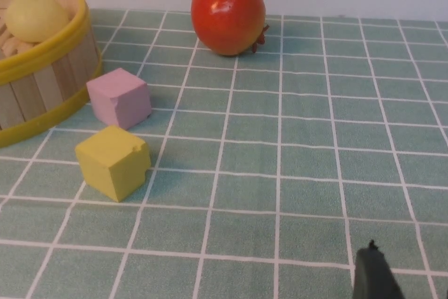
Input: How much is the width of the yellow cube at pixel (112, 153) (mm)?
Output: 55 millimeters.
